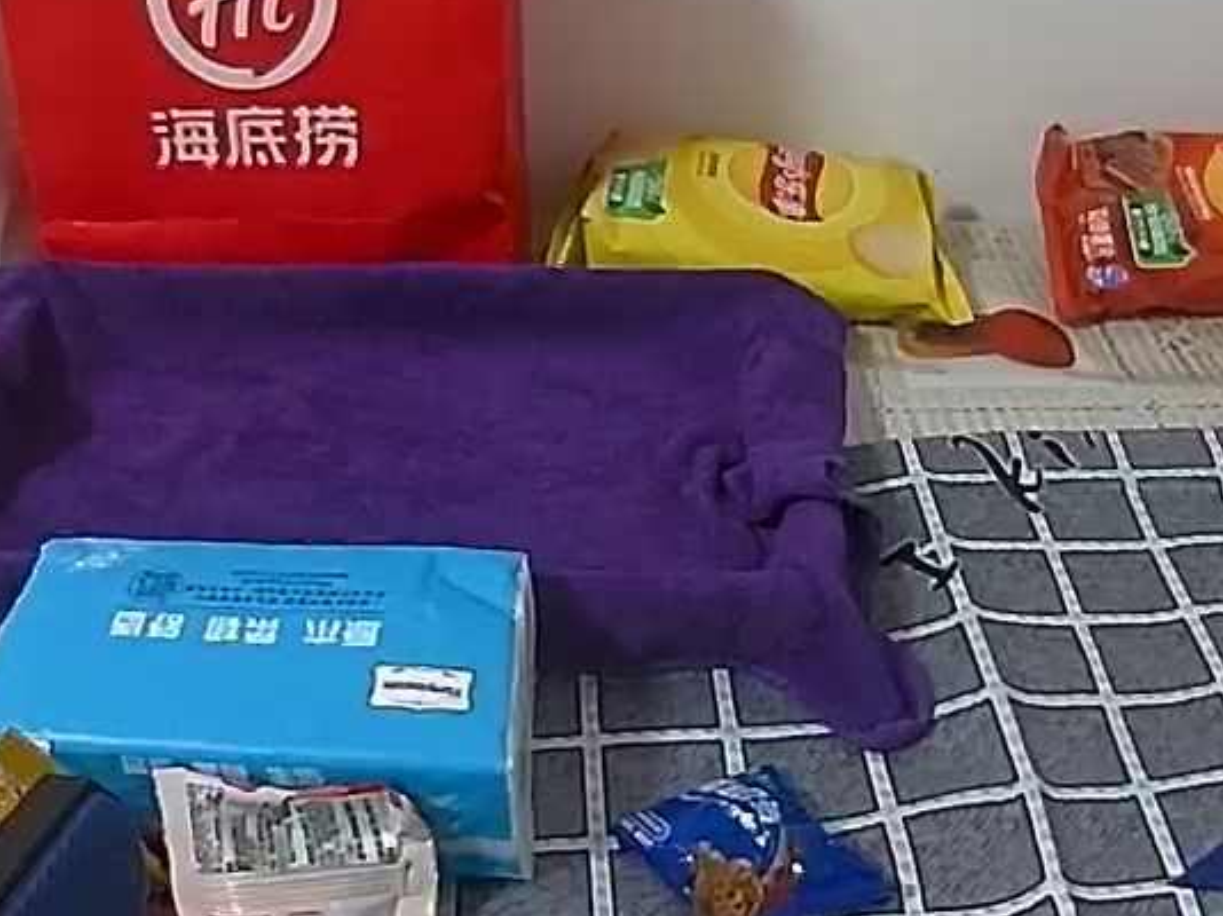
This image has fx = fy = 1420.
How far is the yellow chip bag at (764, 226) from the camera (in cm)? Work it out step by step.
True size ~ 17.4 cm
Endpoints: (570, 200), (947, 251)
Apparent size = sqrt((947 - 570)**2 + (251 - 200)**2) = 380 px
Depth = focal length * true size / apparent size = 1420 * 17.4 / 380 = 65.0 cm
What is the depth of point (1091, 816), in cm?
39.7
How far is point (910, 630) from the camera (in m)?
0.466
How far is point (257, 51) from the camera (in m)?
0.559
